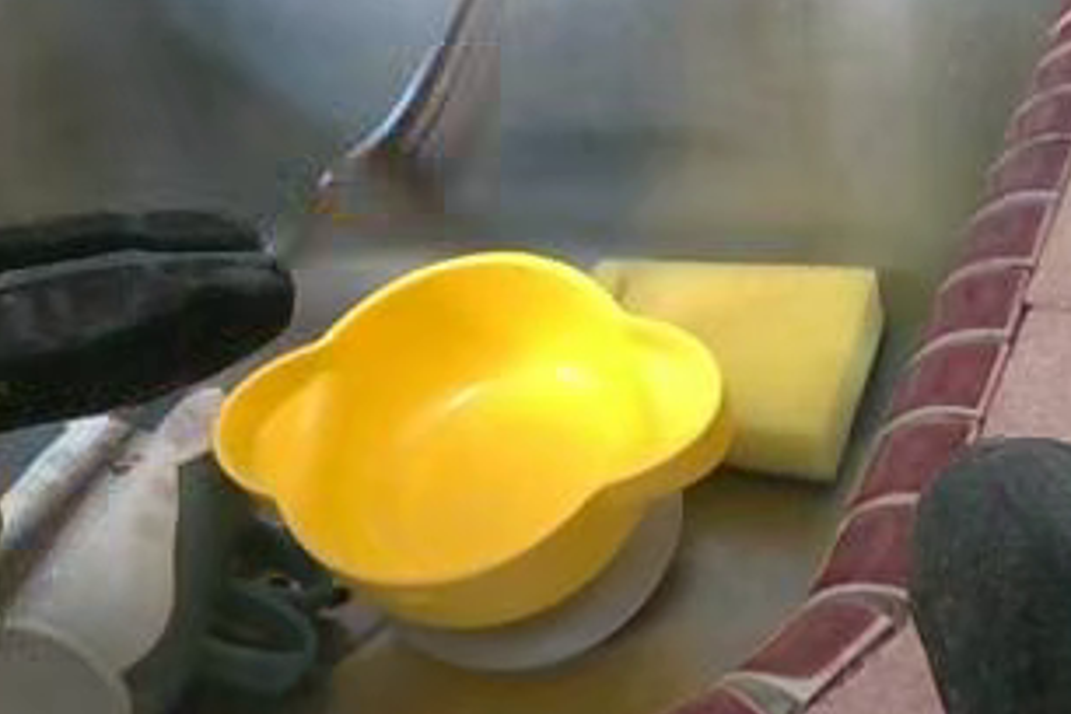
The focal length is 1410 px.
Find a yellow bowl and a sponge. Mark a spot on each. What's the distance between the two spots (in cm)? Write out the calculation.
Yellow bowl: at (467, 446), depth ≈ 41.0 cm
Sponge: at (789, 330), depth ≈ 42.7 cm
Gap across the image ≈ 10.6 cm
Depth gap = 42.7 − 41.0 = 1.7 cm
Distance = √(gap across the image² + depth gap²) = √(10.6² + 1.7²) = 10.7 cm
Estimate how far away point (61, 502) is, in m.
0.384
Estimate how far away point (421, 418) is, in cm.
42.2
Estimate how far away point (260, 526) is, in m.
0.417
